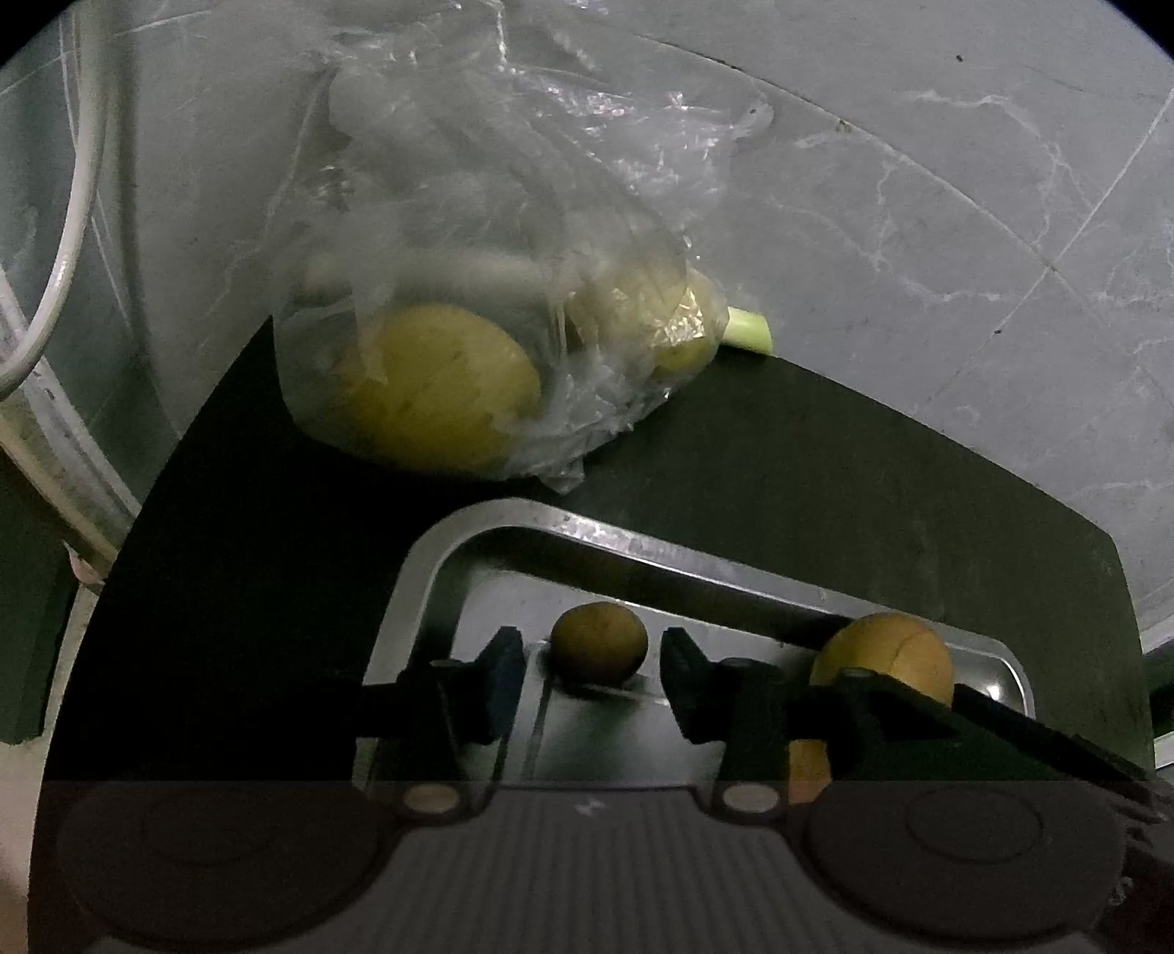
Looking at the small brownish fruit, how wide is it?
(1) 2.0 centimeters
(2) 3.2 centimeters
(2)

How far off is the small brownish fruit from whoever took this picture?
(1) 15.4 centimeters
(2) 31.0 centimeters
(1)

